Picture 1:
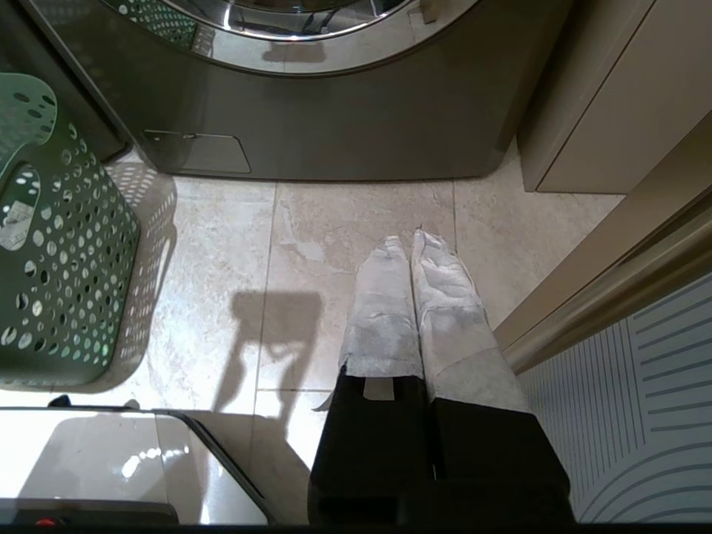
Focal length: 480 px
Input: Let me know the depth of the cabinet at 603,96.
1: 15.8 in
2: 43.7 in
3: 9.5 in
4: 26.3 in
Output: 4
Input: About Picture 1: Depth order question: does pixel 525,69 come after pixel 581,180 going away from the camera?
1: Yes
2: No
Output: 2
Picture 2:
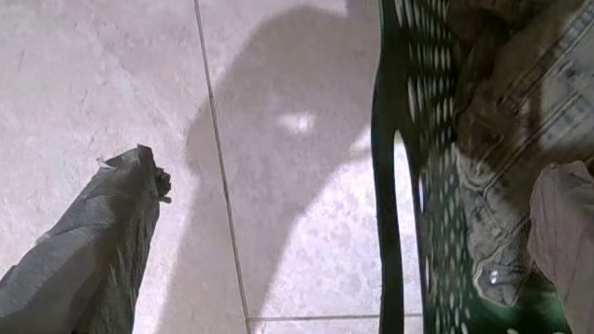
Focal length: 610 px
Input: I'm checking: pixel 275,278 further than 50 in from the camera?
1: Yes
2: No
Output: 2
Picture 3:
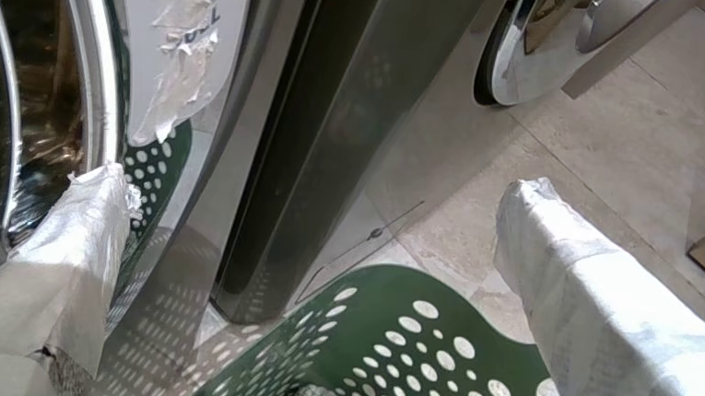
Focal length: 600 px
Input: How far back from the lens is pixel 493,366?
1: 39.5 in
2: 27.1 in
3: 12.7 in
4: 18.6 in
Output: 4
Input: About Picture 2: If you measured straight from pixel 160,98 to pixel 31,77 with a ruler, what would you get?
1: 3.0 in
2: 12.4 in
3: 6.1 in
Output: 3
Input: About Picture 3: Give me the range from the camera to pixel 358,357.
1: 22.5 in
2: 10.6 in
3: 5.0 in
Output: 1
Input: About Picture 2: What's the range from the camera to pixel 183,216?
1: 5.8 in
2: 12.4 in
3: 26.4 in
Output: 3
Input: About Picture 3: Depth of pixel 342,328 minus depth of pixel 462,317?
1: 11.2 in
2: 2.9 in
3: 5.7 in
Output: 2
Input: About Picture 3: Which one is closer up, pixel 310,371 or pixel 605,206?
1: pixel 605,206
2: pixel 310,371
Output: 2
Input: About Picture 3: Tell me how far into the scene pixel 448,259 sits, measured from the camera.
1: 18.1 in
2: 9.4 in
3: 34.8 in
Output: 3
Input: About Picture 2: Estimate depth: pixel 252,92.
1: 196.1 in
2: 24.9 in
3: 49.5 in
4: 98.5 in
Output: 2
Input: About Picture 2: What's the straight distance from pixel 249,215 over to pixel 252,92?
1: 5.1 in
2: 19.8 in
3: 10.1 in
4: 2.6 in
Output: 1
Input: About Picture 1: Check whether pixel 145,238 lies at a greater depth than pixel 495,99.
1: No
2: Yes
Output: 2
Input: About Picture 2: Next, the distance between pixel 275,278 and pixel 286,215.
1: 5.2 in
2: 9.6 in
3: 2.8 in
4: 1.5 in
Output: 3
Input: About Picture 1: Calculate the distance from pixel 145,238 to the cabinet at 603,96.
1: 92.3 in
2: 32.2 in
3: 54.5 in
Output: 2
